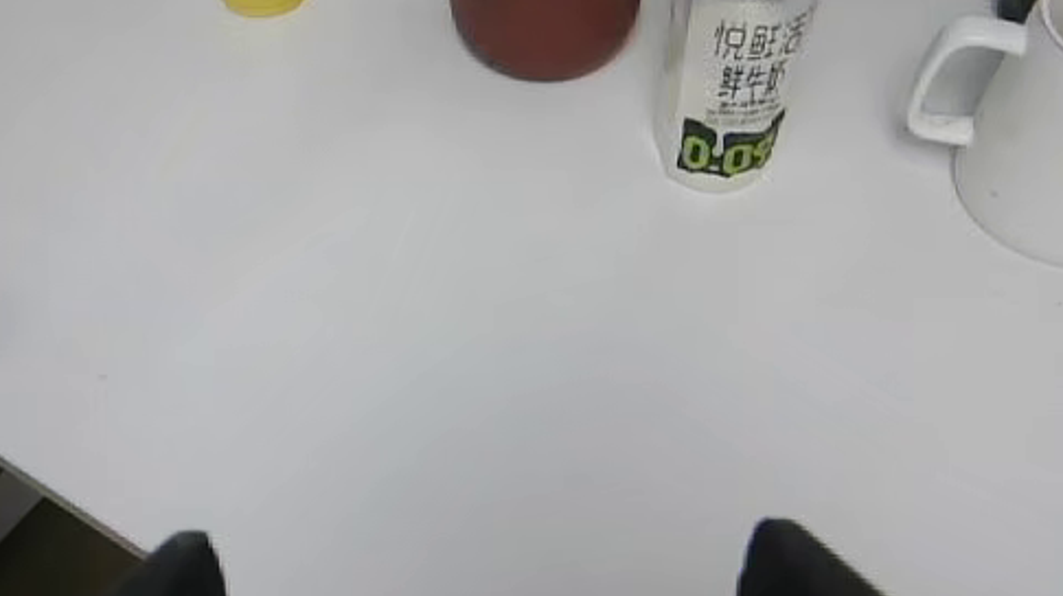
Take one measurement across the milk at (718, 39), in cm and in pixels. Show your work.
Actual span ≈ 5.3 cm
Opposite edges: (667, 32), (799, 52)
Apparent span = √((799 - 667)² + (52 - 32)²) = 134 px
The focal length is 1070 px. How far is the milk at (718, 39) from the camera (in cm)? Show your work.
Distance = focal length · actual span / apparent span = 1070 · 5.3 / 134 = 42.3 cm
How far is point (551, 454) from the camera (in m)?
0.39
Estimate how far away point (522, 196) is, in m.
0.46
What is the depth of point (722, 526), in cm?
37.1
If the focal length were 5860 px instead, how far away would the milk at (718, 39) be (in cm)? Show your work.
Distance = focal length · actual span / apparent span = 5860 · 5.3 / 134 = 231.8 cm
